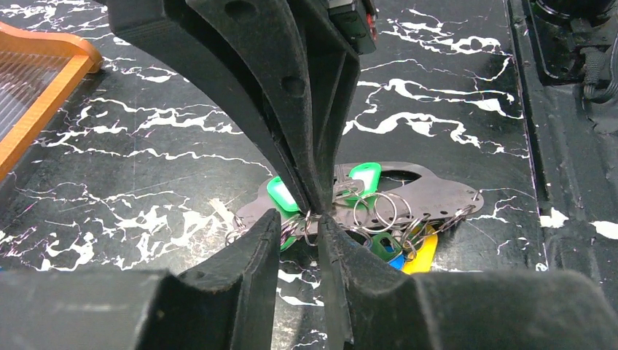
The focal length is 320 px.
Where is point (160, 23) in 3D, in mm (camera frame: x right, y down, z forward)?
(-37, -40, 82)

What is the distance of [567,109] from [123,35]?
31.5cm

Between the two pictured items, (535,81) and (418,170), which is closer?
(418,170)

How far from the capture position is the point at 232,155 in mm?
263

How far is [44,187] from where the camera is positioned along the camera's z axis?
10.49 inches

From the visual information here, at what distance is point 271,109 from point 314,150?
0.028 meters

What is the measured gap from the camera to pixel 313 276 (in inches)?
8.13

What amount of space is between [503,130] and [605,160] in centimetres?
7.1

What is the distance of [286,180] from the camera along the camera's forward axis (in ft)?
0.483

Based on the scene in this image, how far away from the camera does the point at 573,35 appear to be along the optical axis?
0.913 ft

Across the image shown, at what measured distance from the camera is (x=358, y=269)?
3.01 inches

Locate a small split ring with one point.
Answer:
(310, 217)

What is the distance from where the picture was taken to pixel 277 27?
0.084 m

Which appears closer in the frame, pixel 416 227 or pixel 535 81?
pixel 416 227

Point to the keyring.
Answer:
[430, 195]

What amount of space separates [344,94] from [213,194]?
0.138 metres

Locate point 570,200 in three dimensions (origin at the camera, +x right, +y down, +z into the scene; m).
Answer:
(0.186, 0.016, 0.216)

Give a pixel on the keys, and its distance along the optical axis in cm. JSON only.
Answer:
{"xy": [364, 175], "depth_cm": 21.0}

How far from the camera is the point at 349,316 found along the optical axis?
0.197 ft
